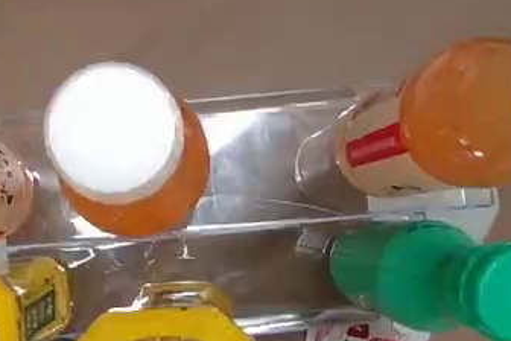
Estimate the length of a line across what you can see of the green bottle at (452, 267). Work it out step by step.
True size: about 5.8 cm
Opposite edges: (436, 333), (461, 232)
Size in the image = sqrt((461 - 436)^2 + (333 - 232)^2) = 104 px
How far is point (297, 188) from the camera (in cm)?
36.2
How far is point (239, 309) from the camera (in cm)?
50.5
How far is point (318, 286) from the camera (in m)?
0.51
